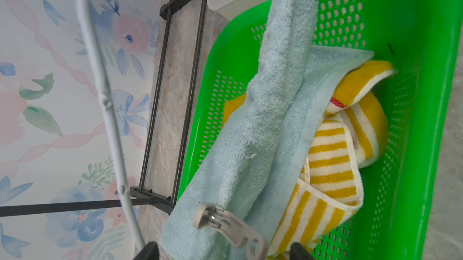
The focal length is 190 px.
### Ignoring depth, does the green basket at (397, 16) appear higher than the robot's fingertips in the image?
Yes.

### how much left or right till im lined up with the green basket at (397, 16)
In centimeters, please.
Right 15.9 cm.

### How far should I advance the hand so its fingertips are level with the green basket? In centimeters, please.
14.4 cm.

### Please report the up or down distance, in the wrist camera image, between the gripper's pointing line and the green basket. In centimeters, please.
Up 10.9 cm.

